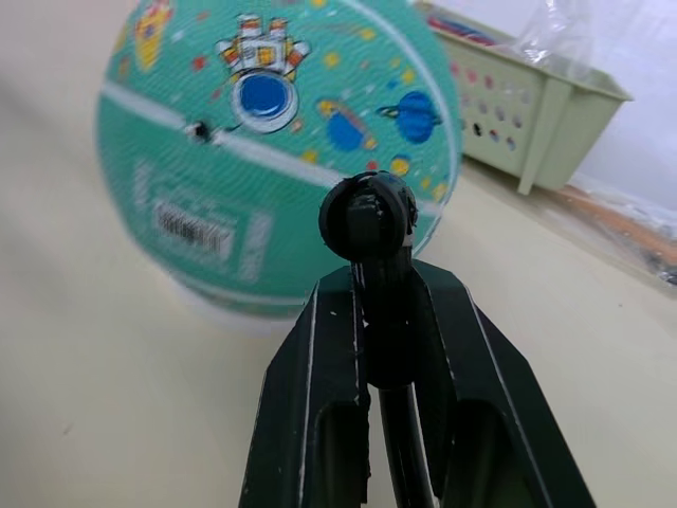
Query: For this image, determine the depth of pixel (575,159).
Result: 0.391 meters
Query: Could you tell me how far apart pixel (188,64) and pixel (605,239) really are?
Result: 0.447 meters
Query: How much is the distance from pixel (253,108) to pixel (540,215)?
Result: 0.381 meters
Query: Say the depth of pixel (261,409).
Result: 0.061 meters
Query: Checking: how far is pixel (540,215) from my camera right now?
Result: 0.424 meters
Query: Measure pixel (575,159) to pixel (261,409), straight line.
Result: 0.422 meters
